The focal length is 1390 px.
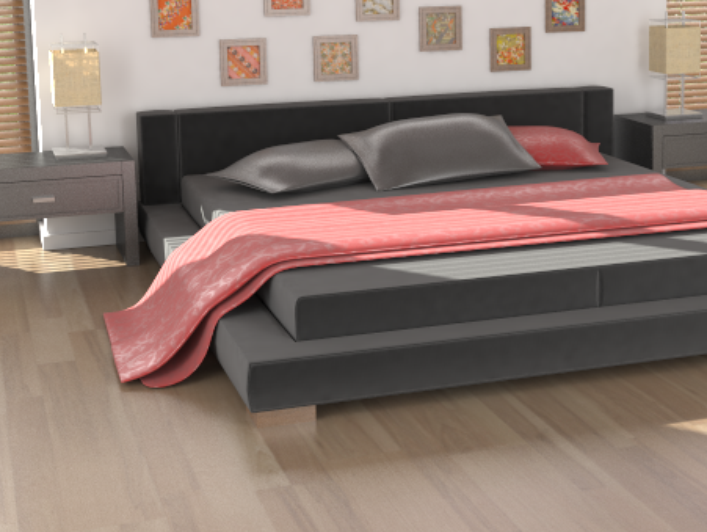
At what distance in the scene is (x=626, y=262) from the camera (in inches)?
163

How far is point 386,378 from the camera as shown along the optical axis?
3.83 meters

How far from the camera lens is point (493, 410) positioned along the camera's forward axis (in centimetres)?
385

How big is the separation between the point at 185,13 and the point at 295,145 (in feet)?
2.72

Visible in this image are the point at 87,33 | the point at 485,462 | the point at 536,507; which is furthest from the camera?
the point at 87,33

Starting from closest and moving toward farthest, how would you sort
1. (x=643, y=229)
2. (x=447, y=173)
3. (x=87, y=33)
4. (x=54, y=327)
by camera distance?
(x=643, y=229) → (x=54, y=327) → (x=447, y=173) → (x=87, y=33)

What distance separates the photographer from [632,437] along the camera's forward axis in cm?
361

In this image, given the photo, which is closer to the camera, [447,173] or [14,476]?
[14,476]

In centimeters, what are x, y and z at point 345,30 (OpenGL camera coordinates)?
(-4, 104, -609)

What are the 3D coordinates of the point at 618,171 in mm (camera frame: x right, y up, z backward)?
(1086, 383, -5633)

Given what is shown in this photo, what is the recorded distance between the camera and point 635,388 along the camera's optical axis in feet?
13.0

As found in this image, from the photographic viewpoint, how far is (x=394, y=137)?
5.51m

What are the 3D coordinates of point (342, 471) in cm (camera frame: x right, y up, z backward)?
(-2, -50, -347)

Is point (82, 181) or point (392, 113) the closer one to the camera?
point (82, 181)

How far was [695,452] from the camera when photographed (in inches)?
137

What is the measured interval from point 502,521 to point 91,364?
1.70 m

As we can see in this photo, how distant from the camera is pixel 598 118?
6306 mm

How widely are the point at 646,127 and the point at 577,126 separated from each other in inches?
12.5

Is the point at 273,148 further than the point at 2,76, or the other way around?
the point at 2,76

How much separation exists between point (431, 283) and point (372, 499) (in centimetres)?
86

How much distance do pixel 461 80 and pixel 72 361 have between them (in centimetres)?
256

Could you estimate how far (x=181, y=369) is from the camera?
4.20m

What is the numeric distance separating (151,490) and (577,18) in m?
3.72
